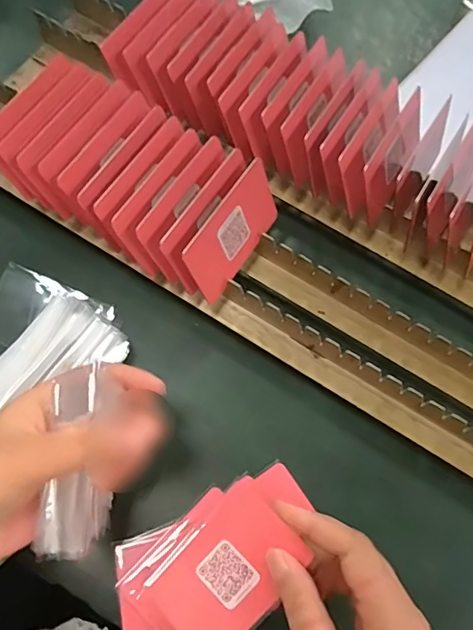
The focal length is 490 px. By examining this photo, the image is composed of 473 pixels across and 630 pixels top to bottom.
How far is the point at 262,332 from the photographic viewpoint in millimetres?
341

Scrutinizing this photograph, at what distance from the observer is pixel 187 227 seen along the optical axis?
299 millimetres

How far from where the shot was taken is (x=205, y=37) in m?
0.347

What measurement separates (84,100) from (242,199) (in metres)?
0.120

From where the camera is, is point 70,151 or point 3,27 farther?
point 3,27

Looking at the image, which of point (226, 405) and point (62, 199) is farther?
point (226, 405)

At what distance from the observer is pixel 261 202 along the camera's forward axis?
33.1 cm

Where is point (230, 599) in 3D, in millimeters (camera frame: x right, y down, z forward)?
(-3, 156, 260)

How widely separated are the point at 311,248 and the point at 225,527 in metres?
0.220

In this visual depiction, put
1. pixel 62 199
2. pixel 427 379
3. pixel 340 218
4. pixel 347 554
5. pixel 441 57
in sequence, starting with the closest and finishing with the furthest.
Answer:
pixel 347 554, pixel 62 199, pixel 427 379, pixel 340 218, pixel 441 57

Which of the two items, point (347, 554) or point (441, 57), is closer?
point (347, 554)

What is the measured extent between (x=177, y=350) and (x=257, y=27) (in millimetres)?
234

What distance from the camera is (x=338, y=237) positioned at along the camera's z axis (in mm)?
395

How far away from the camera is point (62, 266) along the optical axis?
1.189 feet

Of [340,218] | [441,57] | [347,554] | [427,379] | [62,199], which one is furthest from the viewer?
[441,57]

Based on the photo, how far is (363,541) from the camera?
9.55 inches

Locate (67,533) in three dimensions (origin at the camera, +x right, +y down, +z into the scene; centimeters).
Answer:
(-8.8, 11.3, 24.5)

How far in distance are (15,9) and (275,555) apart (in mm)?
520

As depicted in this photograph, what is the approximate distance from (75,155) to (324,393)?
22.4 centimetres

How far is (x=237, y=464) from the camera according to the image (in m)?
0.332

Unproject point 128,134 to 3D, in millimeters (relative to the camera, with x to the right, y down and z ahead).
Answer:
(-69, -115, 317)

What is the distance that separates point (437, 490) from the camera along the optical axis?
330 mm

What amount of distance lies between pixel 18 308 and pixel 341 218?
25.1cm
